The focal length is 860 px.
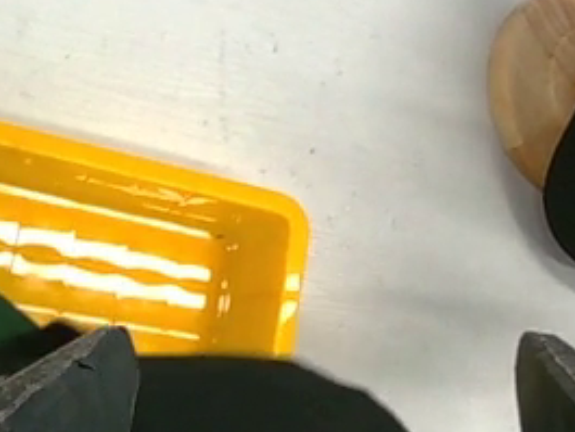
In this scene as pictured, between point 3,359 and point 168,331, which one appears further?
point 168,331

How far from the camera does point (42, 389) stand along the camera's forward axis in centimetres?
11.3

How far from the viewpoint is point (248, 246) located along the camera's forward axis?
460 mm

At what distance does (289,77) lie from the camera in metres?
0.511

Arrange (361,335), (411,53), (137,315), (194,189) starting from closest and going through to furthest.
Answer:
1. (194,189)
2. (137,315)
3. (361,335)
4. (411,53)

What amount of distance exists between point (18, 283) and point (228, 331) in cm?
10.9

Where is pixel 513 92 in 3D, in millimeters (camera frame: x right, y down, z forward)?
(149, -81, 556)

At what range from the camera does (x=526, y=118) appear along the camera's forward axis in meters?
0.555

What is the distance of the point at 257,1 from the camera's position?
50.9cm

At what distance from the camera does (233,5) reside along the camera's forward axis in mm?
502

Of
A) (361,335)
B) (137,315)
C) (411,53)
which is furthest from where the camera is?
(411,53)

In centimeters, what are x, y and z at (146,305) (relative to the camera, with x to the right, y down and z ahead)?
(-7.4, 4.7, 45.5)

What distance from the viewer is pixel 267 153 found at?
19.64 inches

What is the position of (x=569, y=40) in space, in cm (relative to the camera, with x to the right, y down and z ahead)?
(19.2, -12.0, 57.2)

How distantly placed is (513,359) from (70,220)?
29.4 cm

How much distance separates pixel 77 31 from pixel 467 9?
25.9 centimetres

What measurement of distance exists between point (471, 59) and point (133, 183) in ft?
0.879

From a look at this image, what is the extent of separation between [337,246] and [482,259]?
10.6 centimetres

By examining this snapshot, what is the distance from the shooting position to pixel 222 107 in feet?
1.611

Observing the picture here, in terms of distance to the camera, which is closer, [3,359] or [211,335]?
[3,359]

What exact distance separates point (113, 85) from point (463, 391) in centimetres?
28.0

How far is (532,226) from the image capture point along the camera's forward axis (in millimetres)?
571
